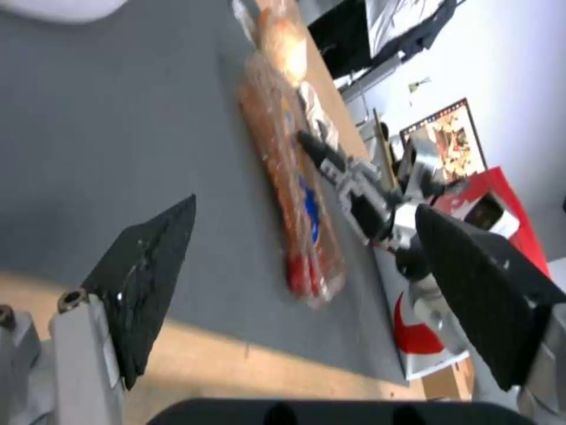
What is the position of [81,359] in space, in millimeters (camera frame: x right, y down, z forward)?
(-44, 24, 61)

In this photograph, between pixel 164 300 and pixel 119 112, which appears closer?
pixel 164 300

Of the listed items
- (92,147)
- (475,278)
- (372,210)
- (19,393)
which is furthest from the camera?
(372,210)

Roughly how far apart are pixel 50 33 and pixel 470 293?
0.207m

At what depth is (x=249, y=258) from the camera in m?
0.242

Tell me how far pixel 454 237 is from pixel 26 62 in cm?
19.1

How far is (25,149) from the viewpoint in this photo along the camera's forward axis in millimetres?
122

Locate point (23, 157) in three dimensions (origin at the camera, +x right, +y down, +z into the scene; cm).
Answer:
(-11.1, -1.7, 12.1)

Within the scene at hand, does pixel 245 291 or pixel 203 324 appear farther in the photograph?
pixel 245 291

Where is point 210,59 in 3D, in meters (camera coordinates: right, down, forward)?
(-0.069, -0.110, 0.275)

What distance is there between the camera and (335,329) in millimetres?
352

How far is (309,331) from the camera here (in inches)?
11.72

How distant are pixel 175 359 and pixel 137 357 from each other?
0.279 feet

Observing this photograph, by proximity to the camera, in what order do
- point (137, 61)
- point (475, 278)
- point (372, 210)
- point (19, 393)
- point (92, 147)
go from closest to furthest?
point (19, 393) < point (475, 278) < point (92, 147) < point (137, 61) < point (372, 210)

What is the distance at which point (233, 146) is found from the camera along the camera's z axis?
26.8cm

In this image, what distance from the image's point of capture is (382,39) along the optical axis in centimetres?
185.2

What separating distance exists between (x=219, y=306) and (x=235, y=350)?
0.086ft

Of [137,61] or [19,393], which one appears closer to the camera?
[19,393]

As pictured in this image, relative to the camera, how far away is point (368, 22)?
1794mm

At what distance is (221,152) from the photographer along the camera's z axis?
0.248 metres

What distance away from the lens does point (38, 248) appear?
0.117 meters

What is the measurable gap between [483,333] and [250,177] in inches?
8.66

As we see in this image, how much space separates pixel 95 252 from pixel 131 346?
7.6cm
